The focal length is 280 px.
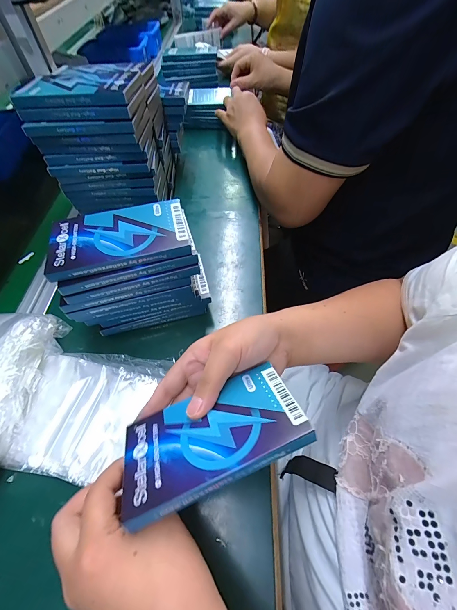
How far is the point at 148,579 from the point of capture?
0.158 meters

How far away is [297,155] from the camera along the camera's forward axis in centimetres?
35.2

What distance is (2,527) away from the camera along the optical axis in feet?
0.822

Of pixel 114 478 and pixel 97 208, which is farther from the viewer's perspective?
pixel 97 208

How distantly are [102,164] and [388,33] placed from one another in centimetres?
34.0

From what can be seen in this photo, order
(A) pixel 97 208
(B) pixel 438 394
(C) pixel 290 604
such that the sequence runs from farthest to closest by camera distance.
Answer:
(A) pixel 97 208
(C) pixel 290 604
(B) pixel 438 394

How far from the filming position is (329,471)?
0.299 metres

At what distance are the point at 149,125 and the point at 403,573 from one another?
519mm

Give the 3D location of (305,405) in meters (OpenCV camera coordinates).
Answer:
(0.117, 0.153, 0.425)

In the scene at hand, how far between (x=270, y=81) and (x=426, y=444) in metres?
0.718

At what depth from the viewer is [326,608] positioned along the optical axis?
0.252 meters

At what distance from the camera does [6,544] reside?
24.4 cm

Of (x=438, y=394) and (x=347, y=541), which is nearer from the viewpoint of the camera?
(x=438, y=394)

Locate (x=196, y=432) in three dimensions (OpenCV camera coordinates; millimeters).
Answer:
(-24, 95, 209)

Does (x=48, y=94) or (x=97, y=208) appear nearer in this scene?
(x=48, y=94)

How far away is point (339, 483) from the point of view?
10.60 inches

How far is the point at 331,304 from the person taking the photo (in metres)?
0.293

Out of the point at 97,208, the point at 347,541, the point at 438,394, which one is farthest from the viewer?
the point at 97,208

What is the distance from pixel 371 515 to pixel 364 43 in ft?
1.314

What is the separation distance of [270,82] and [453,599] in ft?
2.590

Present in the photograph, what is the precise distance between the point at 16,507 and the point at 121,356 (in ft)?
0.526

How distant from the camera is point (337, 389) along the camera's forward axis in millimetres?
442

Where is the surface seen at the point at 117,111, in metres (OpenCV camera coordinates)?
(-0.126, -0.220, 0.318)
